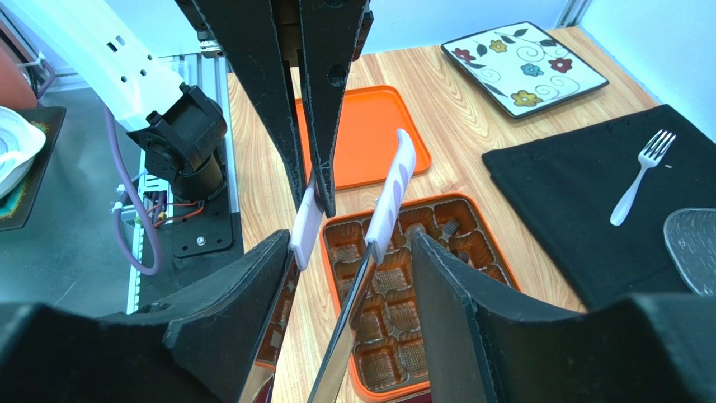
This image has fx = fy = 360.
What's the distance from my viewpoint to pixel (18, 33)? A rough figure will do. around 0.53 meters
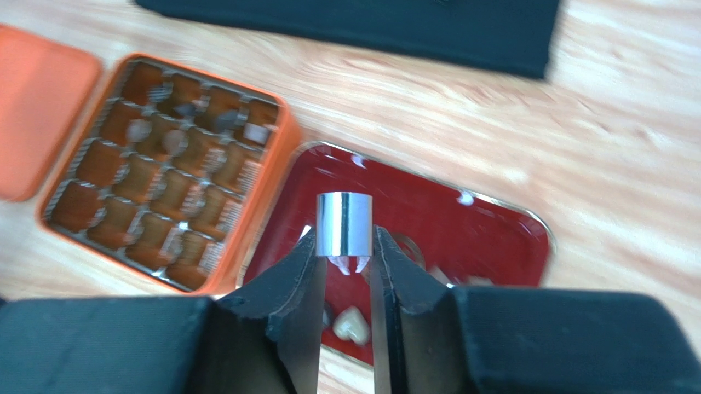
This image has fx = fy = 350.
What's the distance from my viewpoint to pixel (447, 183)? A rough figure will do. around 0.31 meters
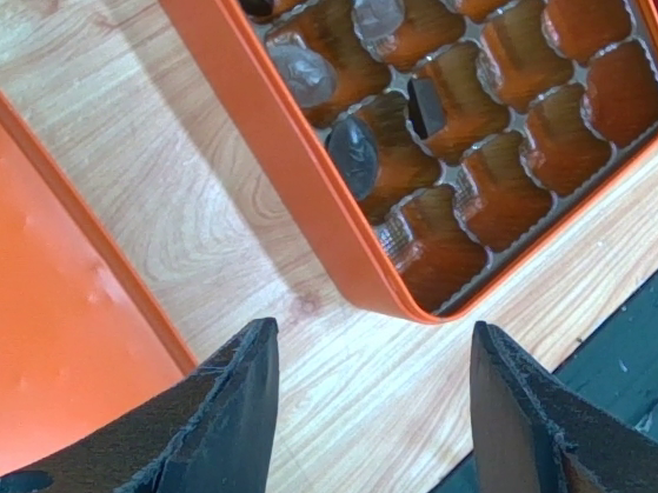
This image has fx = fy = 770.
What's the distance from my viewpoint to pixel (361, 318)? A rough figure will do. around 0.35 meters
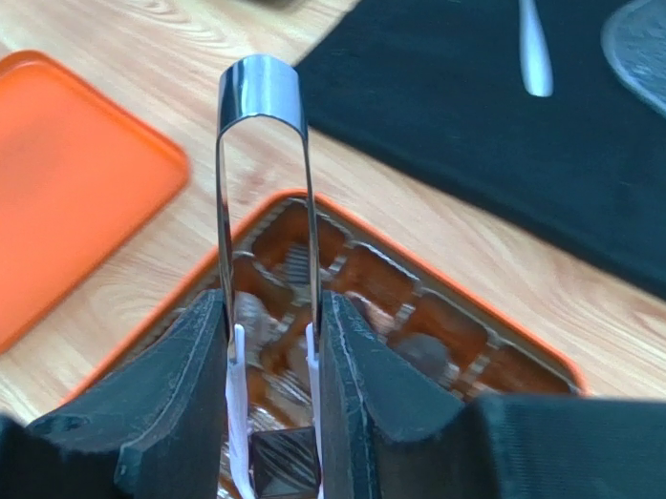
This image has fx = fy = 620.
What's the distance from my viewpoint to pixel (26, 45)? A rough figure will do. around 0.46 meters
